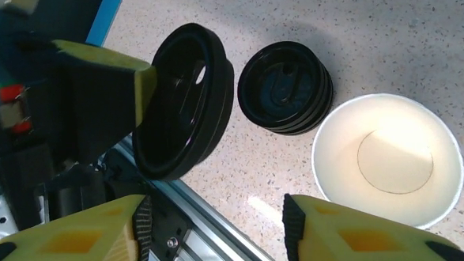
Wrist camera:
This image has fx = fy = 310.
Prompt: how far is the cup at (387, 159) away from the gripper tips
(Unit: meters) Answer in JSON.
Response: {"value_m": 0.254}

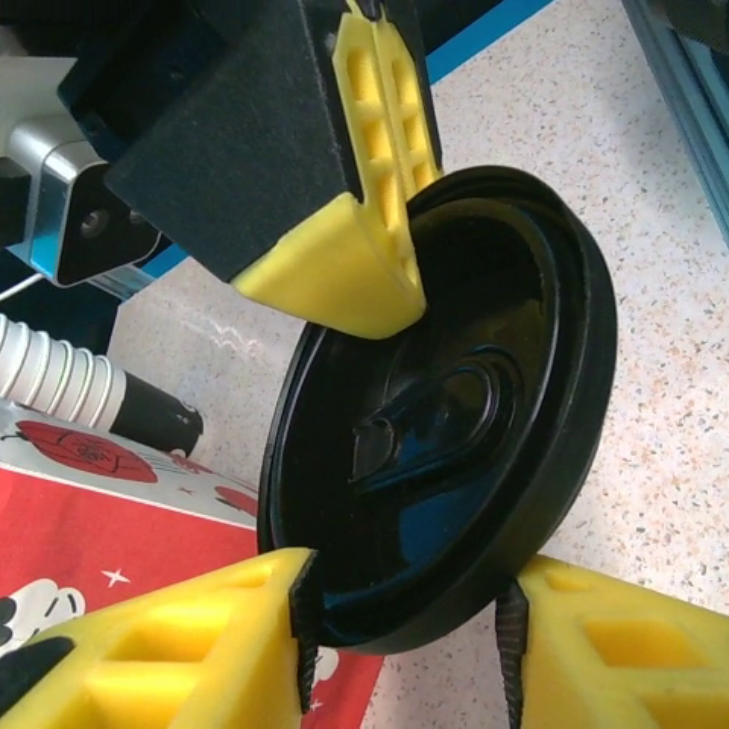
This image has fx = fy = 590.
Prompt: how far is the lid at (430, 448) away from the gripper tips
(Unit: meters) Answer in JSON.
Response: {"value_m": 0.029}

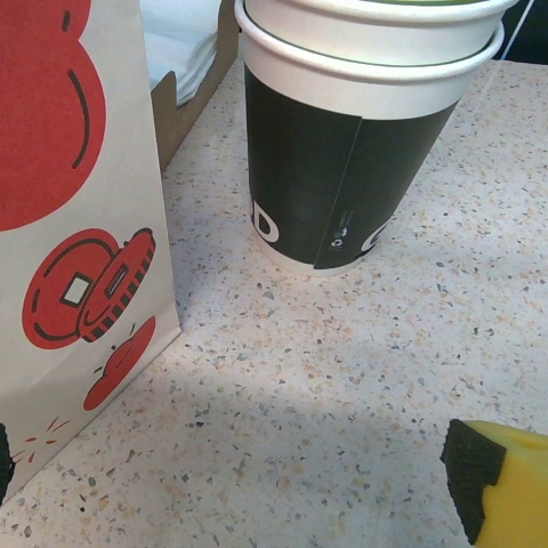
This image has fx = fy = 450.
Prompt: how far is the bag at (13, 280) away from the gripper tips
(Unit: meters) Answer in JSON.
Response: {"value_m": 0.058}

